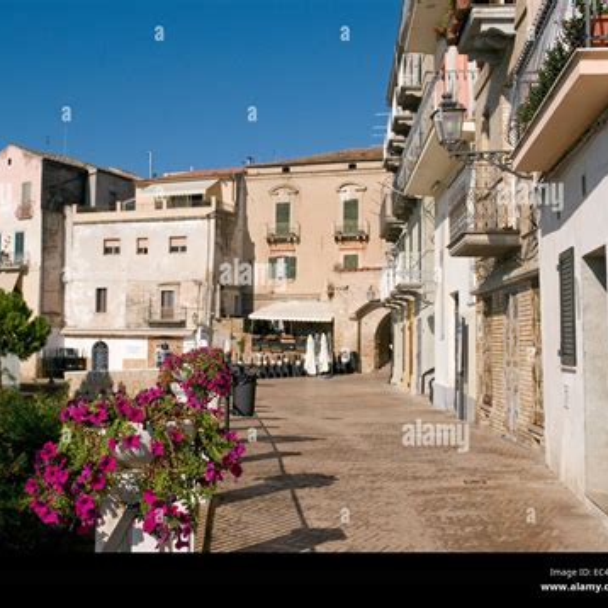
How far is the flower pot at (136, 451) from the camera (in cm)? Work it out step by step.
Opposite edges: (135, 423), (135, 469)
Physical size ≈ 30.2 cm
Size in the image = 469 - 423 = 46 px
Focal length ≈ 850 px
Depth = focal length × physical size / size in the image = 850 × 30.2 / 46 = 558.0 cm
